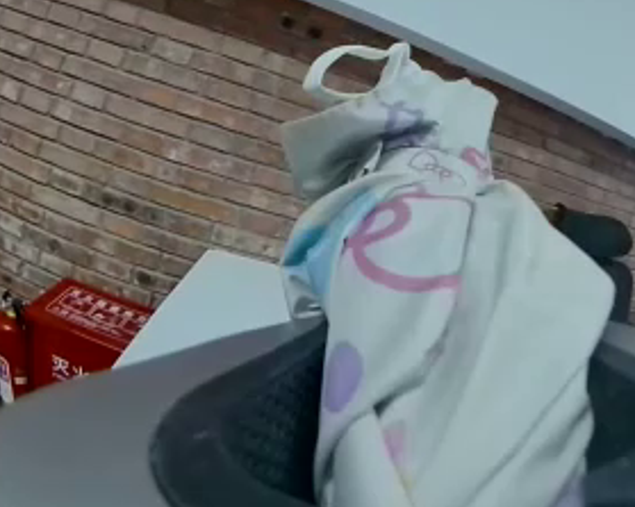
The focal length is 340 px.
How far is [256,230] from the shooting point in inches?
38.18

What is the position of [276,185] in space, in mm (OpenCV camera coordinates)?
(-112, -176, 936)

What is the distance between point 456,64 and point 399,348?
1.007m

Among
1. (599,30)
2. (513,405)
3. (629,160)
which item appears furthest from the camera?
(629,160)

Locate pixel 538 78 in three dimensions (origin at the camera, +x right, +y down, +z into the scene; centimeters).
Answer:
(59.8, -47.1, 72.9)

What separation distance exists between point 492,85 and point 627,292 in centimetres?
91.4

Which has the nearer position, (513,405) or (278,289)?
(513,405)

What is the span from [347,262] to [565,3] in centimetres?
114.7

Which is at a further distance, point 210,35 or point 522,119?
point 522,119

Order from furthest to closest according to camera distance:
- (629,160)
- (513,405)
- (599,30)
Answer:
(629,160), (599,30), (513,405)

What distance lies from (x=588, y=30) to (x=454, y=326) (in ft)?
3.889

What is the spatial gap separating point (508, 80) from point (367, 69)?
413mm

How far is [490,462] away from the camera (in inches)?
3.04

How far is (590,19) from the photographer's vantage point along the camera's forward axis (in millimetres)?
663

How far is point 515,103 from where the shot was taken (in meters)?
0.883

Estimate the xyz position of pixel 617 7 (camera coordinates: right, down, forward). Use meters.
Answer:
(0.969, -0.787, 0.644)

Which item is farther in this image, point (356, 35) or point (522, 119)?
point (522, 119)

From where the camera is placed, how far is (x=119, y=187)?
926mm

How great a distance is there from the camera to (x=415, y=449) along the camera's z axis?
0.087 meters

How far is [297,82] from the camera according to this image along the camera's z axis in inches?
33.80

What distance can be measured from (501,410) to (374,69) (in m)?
0.947

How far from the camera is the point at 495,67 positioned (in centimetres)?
72.1

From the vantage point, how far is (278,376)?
0.091m
